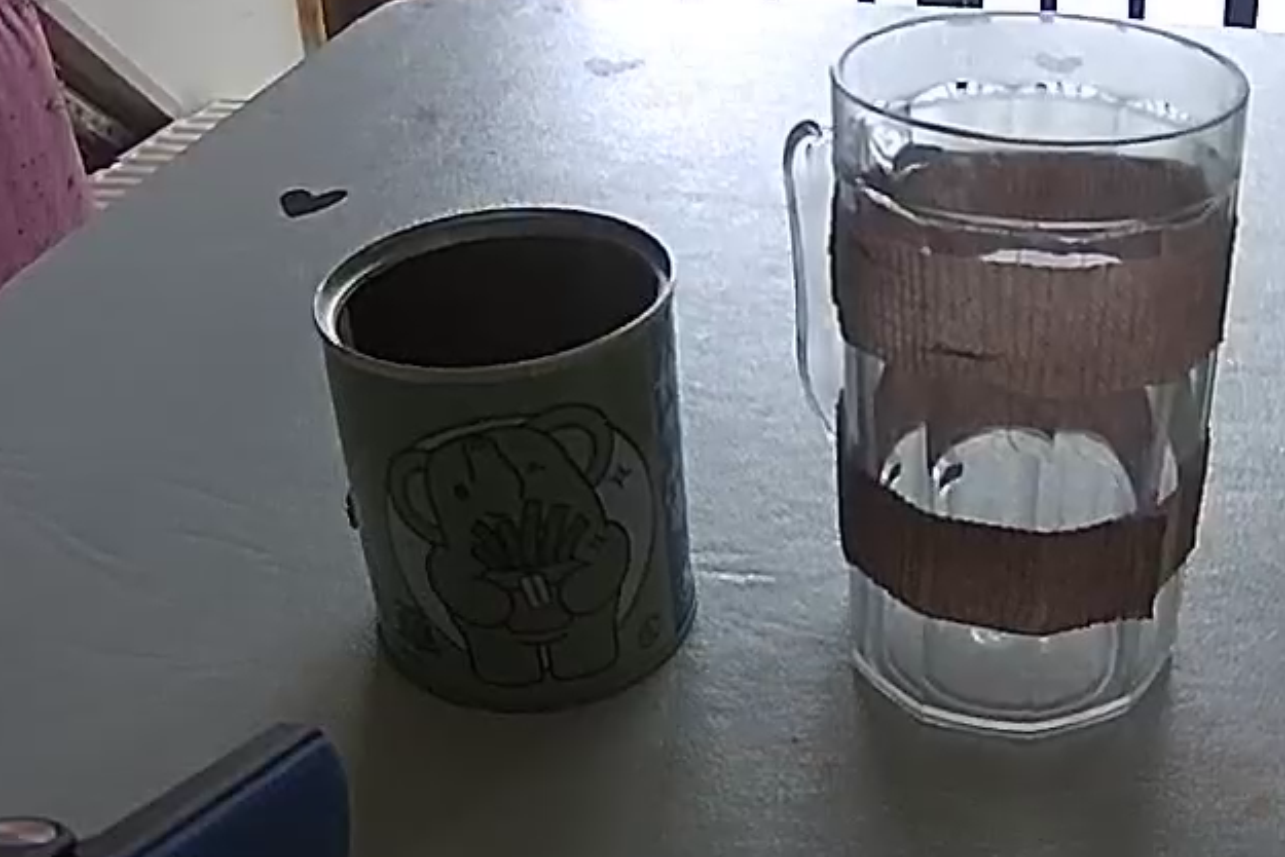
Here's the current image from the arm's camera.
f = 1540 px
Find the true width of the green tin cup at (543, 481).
6.5 centimetres
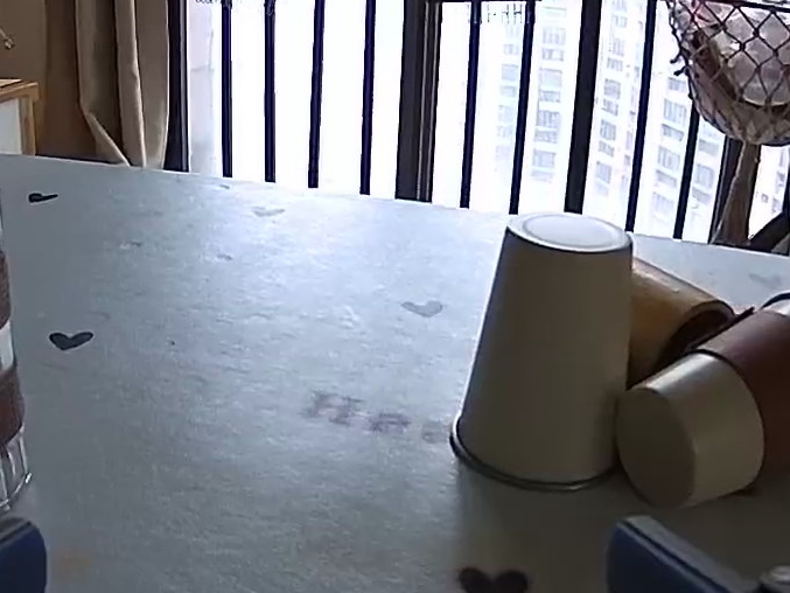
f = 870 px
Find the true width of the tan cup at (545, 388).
6.3 centimetres
